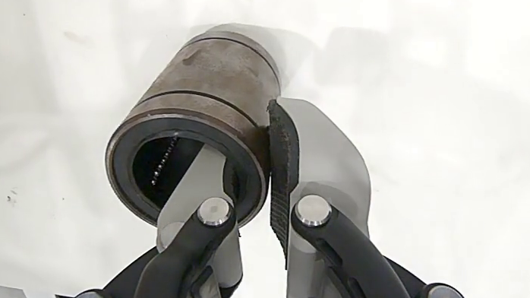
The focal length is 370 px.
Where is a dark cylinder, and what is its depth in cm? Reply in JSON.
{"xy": [214, 91], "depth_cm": 11.6}
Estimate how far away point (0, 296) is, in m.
1.408
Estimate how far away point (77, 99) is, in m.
0.197
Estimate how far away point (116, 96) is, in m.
0.193
